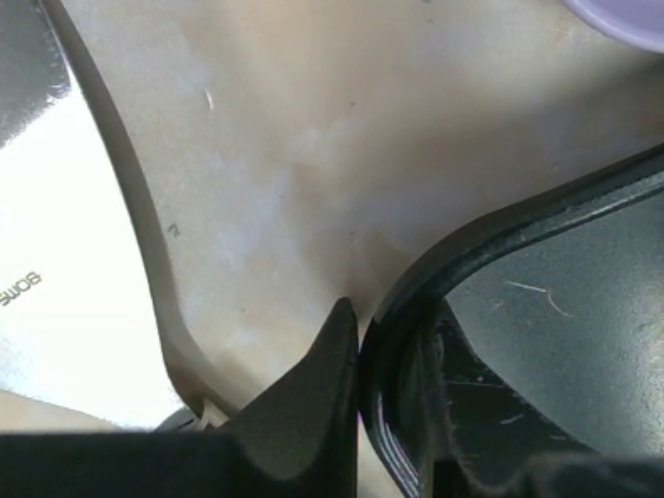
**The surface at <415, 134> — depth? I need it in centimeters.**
13.2cm

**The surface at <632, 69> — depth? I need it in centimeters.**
12.7cm

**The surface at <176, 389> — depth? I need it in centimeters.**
15.9cm

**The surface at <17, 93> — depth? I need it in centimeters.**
12.3cm

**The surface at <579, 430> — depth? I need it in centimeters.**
17.1cm

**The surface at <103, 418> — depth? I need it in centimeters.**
16.3cm

